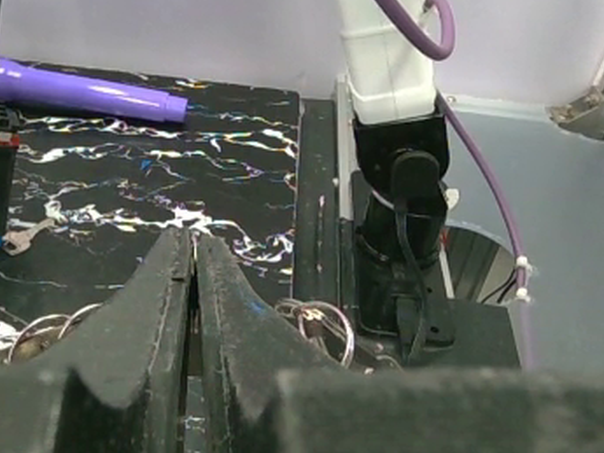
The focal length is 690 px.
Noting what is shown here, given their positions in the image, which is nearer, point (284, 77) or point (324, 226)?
point (324, 226)

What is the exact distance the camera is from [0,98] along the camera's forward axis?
2.175 ft

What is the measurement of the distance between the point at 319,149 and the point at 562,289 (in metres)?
0.264

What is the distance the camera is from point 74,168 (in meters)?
0.616

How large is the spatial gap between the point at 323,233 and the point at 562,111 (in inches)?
14.54

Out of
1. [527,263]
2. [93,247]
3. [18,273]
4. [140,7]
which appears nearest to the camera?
[18,273]

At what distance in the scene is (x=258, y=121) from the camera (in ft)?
2.365

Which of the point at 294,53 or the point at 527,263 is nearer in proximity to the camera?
the point at 527,263

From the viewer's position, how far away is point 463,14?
758mm

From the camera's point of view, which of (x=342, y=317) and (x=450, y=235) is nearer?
(x=342, y=317)

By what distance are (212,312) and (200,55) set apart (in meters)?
0.711

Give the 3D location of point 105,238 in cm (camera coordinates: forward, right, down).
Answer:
(55.2, -16.1, 1.1)

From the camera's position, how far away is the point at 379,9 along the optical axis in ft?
1.409

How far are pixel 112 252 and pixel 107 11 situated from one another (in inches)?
13.18

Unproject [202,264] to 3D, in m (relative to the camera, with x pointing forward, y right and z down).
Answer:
(0.123, -0.018, 0.007)

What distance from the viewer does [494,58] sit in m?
0.792

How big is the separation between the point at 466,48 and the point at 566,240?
257 millimetres

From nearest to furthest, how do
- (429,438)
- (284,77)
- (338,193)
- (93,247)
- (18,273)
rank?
(429,438)
(18,273)
(93,247)
(338,193)
(284,77)

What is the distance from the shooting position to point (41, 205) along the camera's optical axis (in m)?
0.570

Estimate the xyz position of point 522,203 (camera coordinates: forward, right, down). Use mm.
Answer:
(678, 204, -23)

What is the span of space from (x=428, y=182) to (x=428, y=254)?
0.281ft

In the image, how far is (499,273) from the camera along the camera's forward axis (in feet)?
1.963

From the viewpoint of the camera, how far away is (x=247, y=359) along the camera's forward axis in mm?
81
